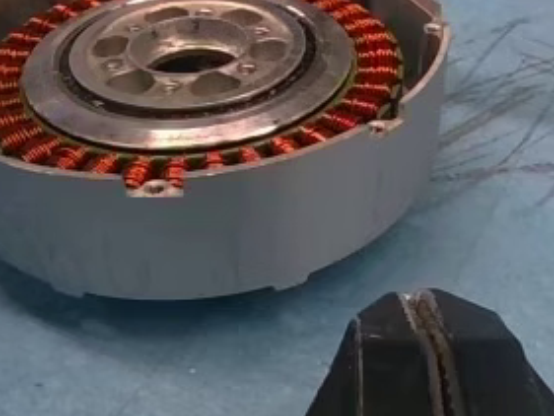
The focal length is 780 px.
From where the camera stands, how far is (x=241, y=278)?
0.128 metres

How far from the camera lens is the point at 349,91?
14.6 centimetres

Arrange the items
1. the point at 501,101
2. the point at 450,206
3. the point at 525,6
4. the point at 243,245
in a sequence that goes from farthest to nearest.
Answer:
the point at 525,6
the point at 501,101
the point at 450,206
the point at 243,245

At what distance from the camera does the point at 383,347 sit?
8.0 centimetres

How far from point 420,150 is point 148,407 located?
63mm

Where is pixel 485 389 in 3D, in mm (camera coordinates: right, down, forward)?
(20, 17, 74)

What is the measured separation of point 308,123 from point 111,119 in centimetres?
3.5

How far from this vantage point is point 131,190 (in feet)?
0.387

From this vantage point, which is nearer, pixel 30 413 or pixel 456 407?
pixel 456 407

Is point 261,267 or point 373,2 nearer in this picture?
point 261,267

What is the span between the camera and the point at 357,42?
0.158 metres

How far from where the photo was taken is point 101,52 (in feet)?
0.521

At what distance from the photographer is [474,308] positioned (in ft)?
0.298

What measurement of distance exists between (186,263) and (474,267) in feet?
0.185

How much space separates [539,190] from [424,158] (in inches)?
1.43

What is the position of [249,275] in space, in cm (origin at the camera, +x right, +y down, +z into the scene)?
(-0.4, 1.1, 12.8)

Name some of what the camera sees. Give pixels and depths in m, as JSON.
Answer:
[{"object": "motor housing", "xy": [182, 140], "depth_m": 0.134}]

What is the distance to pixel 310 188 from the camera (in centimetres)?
12.2
